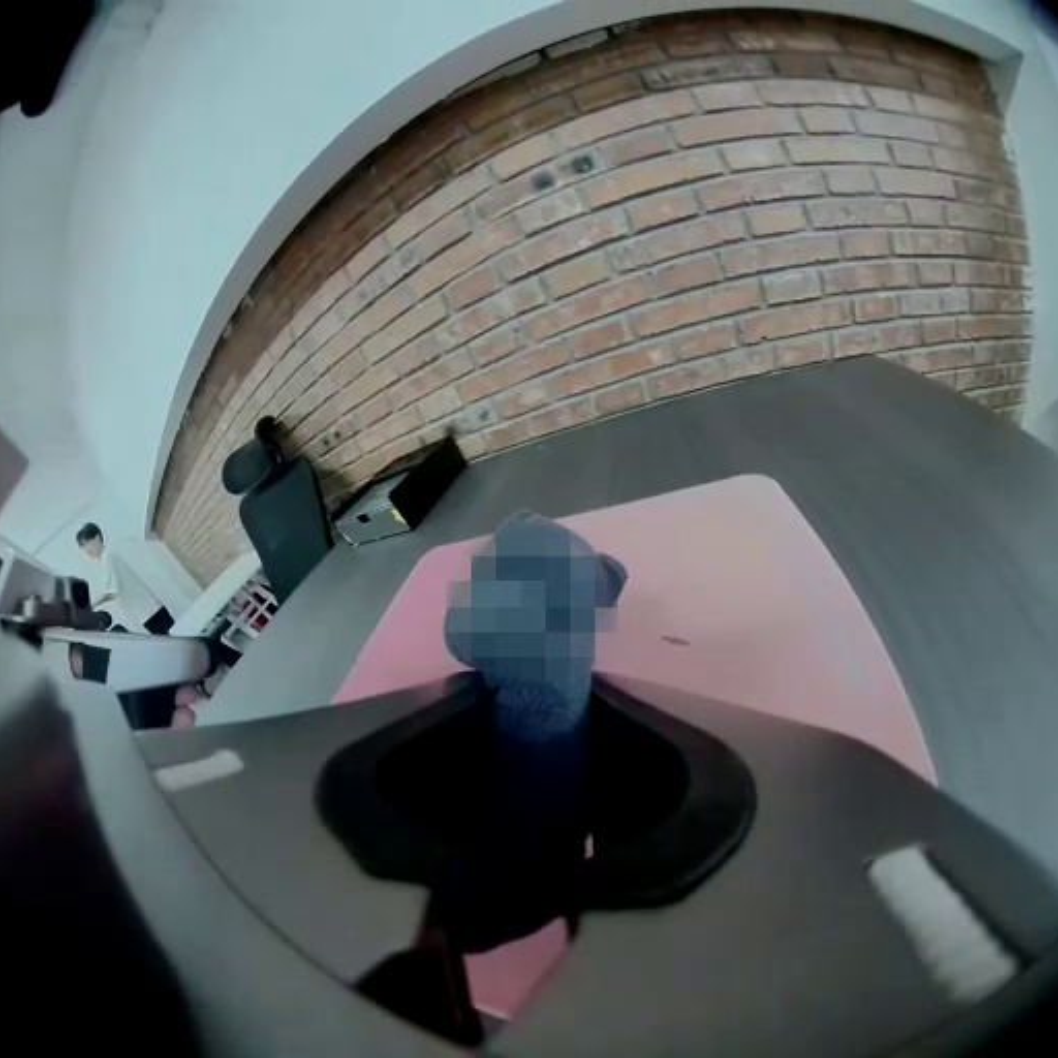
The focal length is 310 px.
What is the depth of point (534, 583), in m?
0.109
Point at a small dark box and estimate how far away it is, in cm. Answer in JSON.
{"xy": [406, 490], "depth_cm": 53.7}
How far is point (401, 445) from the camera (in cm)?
73.6
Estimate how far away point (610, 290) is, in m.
0.459
